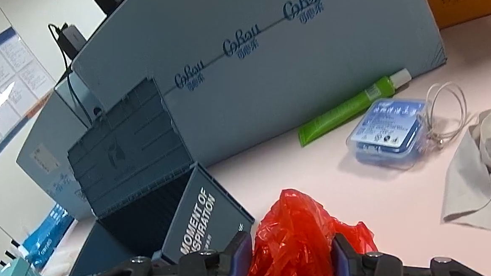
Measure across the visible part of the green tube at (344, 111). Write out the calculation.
Physical span ≈ 15.9 cm
Edge pixels: (299, 139), (409, 73)
Span in the image = √((409 - 299)² + (139 - 73)²) = 128 px
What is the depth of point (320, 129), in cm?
37.9
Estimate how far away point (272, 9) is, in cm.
32.1
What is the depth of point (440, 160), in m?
0.252
